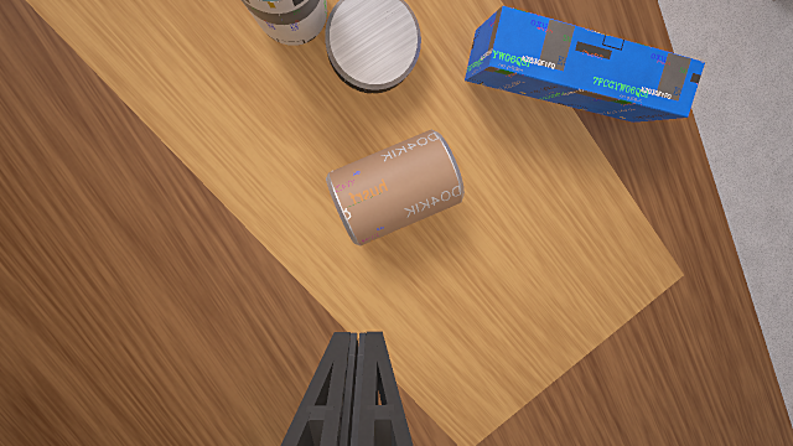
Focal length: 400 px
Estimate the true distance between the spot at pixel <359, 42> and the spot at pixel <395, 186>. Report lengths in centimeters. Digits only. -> 13.1
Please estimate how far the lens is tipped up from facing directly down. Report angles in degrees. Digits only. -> 13
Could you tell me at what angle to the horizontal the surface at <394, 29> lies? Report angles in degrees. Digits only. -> 0
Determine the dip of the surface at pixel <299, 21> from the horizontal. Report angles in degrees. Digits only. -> 90
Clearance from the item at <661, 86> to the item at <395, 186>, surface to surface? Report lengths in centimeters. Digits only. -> 6.2
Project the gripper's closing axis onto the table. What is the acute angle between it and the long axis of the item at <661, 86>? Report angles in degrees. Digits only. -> 12
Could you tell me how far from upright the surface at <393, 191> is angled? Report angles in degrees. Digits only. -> 85
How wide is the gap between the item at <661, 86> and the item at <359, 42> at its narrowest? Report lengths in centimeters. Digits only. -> 5.3
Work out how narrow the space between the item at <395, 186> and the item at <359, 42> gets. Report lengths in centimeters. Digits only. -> 4.9
